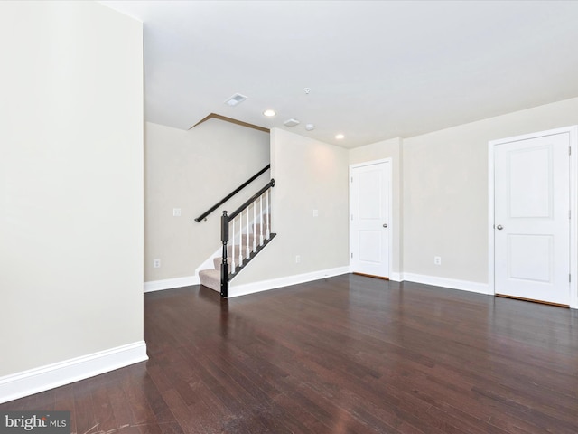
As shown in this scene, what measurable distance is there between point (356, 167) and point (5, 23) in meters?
4.77

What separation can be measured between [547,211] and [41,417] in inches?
201

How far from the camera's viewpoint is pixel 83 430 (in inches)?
54.5

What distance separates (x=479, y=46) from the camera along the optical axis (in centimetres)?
230

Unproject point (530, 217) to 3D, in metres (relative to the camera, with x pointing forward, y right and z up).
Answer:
(3.62, 3.11, -0.01)

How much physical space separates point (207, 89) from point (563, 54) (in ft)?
10.8

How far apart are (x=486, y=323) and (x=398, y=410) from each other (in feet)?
6.25

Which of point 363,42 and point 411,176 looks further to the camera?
point 411,176

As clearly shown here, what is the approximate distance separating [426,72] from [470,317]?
8.38 feet

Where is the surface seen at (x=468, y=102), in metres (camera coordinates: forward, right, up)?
(3.38, 2.16, 1.38)

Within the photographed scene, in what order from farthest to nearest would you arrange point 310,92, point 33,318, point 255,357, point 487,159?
1. point 487,159
2. point 310,92
3. point 255,357
4. point 33,318

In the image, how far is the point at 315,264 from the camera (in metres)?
4.86

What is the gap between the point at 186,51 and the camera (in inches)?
93.9

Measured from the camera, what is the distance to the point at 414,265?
471 centimetres

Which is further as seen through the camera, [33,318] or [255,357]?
[255,357]

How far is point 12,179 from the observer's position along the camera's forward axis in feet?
5.36

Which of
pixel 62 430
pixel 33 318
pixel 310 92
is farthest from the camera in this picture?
pixel 310 92

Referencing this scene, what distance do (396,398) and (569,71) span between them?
3.37 meters

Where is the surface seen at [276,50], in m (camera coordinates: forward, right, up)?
(2.36, -0.10, 1.40)

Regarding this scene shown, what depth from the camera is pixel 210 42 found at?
89.4 inches

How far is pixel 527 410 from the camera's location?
1554mm

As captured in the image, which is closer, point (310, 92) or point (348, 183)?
point (310, 92)

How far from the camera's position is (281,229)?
4336 mm
